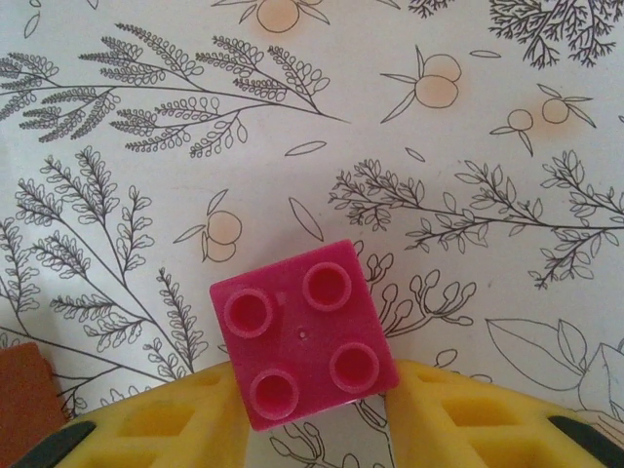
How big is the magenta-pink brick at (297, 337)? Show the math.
Real span ≈ 3.0 cm
Edges: (231, 359), (376, 311)
Span in the image = √((376 − 231)² + (359 − 311)²) = 153 px
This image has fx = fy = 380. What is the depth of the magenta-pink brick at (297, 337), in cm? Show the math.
Depth = focal length × real span / span in the image = 380 × 3.0 / 153 = 7.5 cm
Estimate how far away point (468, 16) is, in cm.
10.0
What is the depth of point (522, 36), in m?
0.098
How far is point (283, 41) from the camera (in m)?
0.103
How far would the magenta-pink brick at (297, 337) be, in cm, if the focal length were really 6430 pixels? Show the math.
Depth = focal length × real span / span in the image = 6430 × 3.0 / 153 = 126.1 cm
